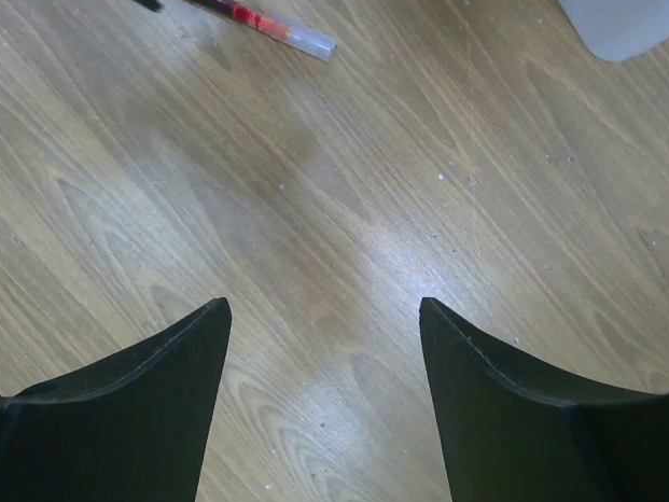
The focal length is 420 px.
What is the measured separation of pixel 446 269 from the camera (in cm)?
27.9

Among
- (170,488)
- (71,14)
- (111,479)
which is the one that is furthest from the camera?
(71,14)

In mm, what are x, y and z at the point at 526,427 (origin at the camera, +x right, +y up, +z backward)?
(29, -27, -64)

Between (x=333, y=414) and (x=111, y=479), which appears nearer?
(x=111, y=479)

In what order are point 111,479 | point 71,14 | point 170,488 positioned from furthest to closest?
point 71,14 → point 170,488 → point 111,479

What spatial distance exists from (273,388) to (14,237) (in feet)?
0.64

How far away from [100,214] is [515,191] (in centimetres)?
27.2

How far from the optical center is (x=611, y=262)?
0.28 metres

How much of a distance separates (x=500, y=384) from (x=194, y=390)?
7.8cm

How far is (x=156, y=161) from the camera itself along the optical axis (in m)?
0.27

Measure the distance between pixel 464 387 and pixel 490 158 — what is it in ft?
0.71

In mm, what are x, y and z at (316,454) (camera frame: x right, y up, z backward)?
(-12, -137, -283)

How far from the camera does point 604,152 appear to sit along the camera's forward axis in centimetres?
27.7

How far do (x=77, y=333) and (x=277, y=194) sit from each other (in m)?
0.16

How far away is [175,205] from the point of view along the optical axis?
0.27m

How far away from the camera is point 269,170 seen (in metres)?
0.27

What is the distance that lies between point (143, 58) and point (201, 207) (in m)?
0.10

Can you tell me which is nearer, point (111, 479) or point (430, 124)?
point (111, 479)

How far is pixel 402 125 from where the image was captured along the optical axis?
27.4 cm

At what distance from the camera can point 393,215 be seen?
0.28 meters

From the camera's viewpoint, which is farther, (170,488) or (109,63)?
(109,63)

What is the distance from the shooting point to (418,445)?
11.17 inches

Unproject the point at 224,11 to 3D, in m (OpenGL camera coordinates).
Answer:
(-0.069, 0.150, -0.264)
